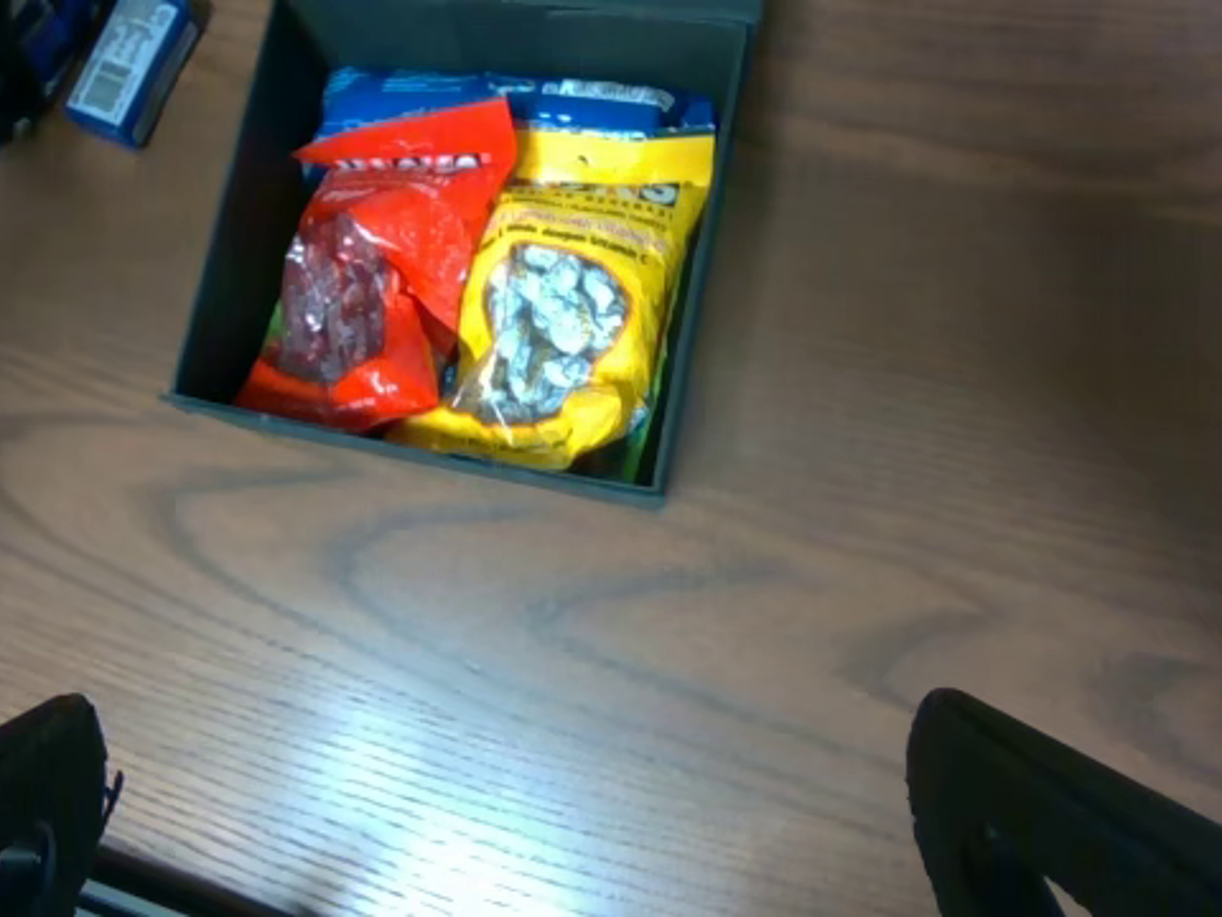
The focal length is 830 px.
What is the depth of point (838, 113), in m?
0.373
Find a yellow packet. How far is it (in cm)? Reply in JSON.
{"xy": [584, 245], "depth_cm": 32.0}
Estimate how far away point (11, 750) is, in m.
0.080
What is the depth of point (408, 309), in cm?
34.5
